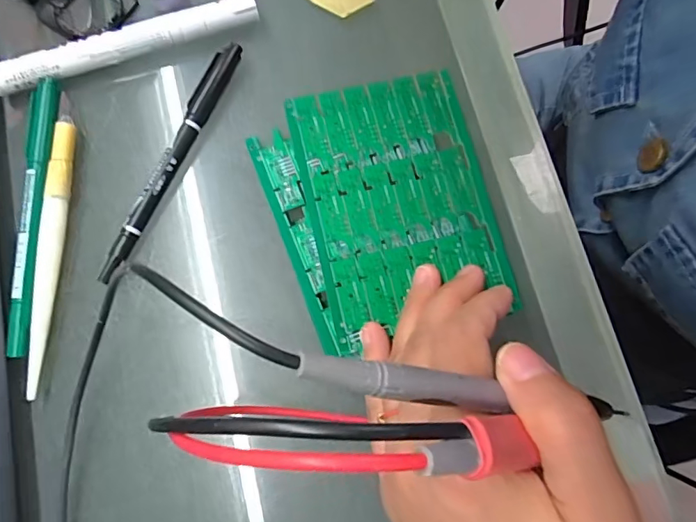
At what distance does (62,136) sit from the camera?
24.1 centimetres

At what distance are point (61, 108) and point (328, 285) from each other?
0.165 m

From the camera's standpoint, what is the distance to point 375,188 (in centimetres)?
23.5

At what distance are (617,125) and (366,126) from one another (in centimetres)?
13.8

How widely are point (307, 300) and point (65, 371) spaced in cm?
11.8

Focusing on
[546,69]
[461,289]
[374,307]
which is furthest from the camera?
[546,69]

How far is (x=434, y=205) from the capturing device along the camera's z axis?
234mm

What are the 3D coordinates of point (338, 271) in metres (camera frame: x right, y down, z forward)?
(-0.004, 0.005, 0.226)

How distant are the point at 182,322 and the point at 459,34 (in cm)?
22.2

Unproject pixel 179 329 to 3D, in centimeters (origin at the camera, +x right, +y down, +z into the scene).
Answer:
(-8.2, 3.3, 23.2)

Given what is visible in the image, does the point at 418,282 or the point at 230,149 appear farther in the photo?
the point at 230,149

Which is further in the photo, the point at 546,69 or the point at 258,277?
the point at 546,69

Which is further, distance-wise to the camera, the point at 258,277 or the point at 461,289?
the point at 258,277

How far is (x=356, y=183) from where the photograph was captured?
9.28 inches

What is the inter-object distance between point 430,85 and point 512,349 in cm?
15.3

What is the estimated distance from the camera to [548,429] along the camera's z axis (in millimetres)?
133

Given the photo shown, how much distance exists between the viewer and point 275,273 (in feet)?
0.774

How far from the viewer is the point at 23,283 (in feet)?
0.736

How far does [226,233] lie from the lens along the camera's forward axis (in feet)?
0.792

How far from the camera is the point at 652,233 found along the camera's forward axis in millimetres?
248

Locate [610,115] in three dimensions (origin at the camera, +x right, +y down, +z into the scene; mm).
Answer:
(144, -80, 263)

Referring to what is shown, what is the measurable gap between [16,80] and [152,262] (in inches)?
4.66

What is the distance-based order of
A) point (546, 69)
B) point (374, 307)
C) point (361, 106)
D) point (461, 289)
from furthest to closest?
point (546, 69)
point (361, 106)
point (374, 307)
point (461, 289)
